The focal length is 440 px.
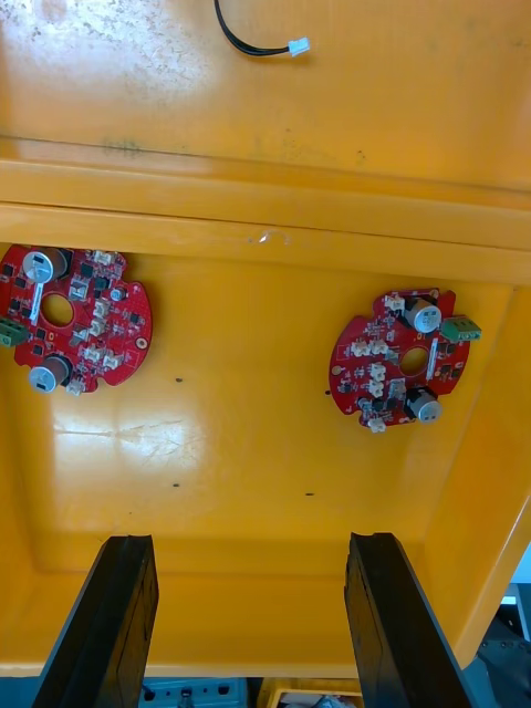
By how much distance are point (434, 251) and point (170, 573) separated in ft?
1.01

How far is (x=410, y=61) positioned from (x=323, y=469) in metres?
0.24

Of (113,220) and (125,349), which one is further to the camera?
(125,349)

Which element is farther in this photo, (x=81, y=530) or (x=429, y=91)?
(x=81, y=530)

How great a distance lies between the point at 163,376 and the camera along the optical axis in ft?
0.88

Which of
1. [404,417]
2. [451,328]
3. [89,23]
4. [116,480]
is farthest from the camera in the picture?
[116,480]

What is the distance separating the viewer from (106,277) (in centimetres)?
22.3

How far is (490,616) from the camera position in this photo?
281 millimetres

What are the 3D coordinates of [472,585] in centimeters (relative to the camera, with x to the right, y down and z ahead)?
(14.1, 15.7, 27.7)

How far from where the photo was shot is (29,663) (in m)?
0.28

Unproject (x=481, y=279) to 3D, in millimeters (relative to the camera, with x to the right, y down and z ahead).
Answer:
(95, -27, 181)

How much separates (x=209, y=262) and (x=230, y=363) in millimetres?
63

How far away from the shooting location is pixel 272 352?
0.26 metres

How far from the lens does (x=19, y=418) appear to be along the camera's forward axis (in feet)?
0.91

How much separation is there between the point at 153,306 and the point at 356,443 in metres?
0.16

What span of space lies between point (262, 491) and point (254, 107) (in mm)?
242

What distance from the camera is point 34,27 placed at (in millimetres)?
192

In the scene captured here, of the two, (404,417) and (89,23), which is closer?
(89,23)

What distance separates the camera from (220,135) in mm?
213

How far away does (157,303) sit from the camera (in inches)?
9.73

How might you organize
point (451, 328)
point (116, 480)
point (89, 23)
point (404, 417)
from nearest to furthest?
1. point (89, 23)
2. point (451, 328)
3. point (404, 417)
4. point (116, 480)

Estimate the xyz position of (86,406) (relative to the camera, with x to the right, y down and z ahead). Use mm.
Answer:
(-106, 40, 275)

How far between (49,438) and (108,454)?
1.56 inches
